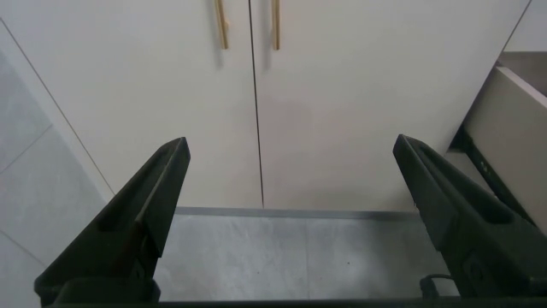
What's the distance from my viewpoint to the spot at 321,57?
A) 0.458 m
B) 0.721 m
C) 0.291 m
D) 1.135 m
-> A)
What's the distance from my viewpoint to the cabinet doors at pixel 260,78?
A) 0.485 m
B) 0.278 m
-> A)
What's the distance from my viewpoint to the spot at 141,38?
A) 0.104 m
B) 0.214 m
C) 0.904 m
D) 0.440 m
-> D)
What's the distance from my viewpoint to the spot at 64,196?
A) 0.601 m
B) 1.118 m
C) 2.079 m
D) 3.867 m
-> A)
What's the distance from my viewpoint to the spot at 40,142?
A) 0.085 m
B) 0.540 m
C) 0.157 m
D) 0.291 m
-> B)
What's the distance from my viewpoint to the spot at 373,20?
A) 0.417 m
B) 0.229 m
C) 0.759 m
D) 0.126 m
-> A)
